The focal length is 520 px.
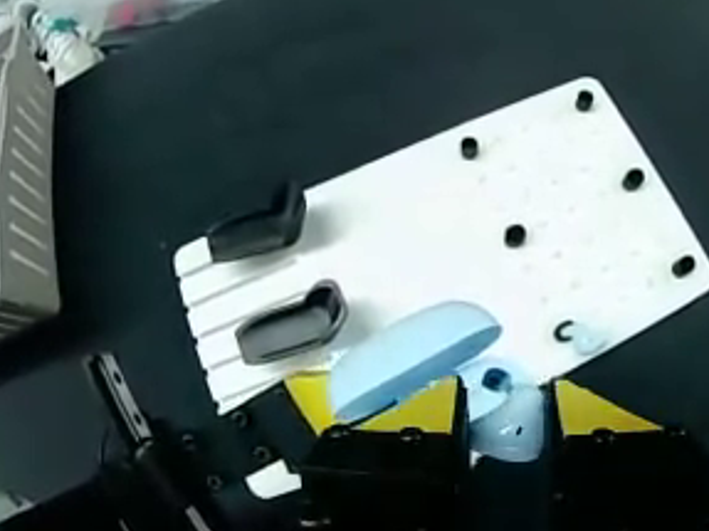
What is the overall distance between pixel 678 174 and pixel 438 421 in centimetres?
26.4

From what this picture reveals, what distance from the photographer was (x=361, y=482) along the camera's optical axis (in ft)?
0.30

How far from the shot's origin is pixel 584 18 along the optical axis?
1.044 ft

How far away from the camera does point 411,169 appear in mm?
308

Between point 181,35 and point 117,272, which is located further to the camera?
point 181,35

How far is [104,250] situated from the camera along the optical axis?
355mm

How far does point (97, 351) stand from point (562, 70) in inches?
14.88

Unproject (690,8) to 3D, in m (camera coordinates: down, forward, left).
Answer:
(-0.197, 0.303, -0.250)

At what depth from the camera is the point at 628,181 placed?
269mm

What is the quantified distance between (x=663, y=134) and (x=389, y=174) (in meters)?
0.18

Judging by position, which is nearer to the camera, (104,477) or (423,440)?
(423,440)

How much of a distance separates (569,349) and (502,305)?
44 mm

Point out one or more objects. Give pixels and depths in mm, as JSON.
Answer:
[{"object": "black stand", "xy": [295, 322], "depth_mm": 273}]

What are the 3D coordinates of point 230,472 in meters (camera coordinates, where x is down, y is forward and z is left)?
(0.064, 0.151, 0.041)

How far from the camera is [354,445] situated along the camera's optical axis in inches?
4.05

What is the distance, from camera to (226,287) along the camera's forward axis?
317 mm

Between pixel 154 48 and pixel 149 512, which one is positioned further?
pixel 154 48

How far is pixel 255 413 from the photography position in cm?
15.1
